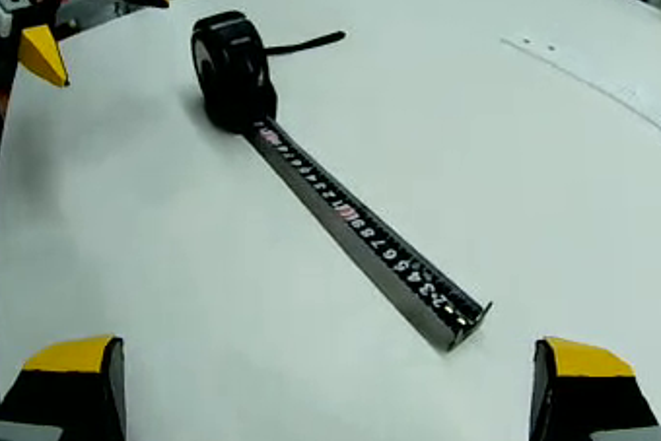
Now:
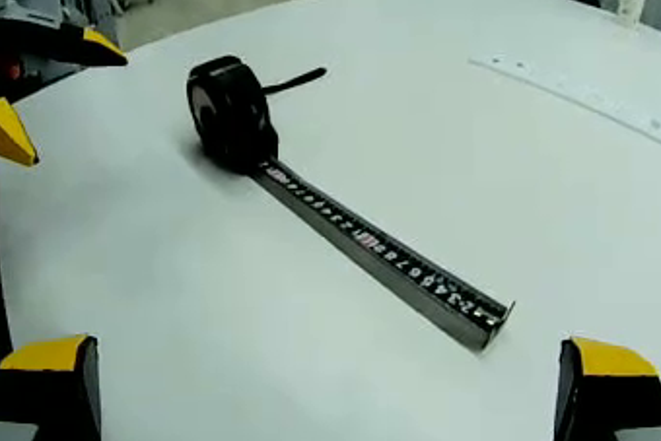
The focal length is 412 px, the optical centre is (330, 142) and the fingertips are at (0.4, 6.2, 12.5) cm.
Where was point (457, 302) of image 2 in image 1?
[430, 293]
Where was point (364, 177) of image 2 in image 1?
[364, 145]
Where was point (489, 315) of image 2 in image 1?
[461, 313]
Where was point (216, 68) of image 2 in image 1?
[218, 23]
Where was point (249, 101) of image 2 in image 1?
[246, 58]
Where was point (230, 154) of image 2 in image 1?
[225, 111]
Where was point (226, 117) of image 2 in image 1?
[223, 73]
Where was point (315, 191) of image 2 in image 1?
[305, 155]
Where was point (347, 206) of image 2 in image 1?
[333, 175]
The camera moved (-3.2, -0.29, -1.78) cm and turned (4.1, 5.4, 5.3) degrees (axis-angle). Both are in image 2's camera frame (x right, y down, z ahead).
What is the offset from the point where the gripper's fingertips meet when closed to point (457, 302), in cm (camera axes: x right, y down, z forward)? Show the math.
Same point in image 1: (430, 293)
Lens distortion: too large to triangulate
Estimated depth ≈ 21.3 cm
Right of the camera ≈ 7.2 cm
Down from the camera ≈ 9.0 cm
From the fingertips = (right, down, depth) − fingertips = (7.2, 9.0, 21.3) − (0.4, 6.2, 12.5) = (6.8, 2.8, 8.8) cm
Between the fingers? no
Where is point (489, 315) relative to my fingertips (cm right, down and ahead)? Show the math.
Same point in image 1: (461, 313)
Lens distortion: too large to triangulate
Estimated depth ≈ 20.1 cm
Right of the camera ≈ 8.7 cm
Down from the camera ≈ 9.5 cm
From the fingertips = (right, down, depth) − fingertips = (8.7, 9.5, 20.1) − (0.4, 6.2, 12.5) = (8.3, 3.3, 7.6) cm
Between the fingers? no
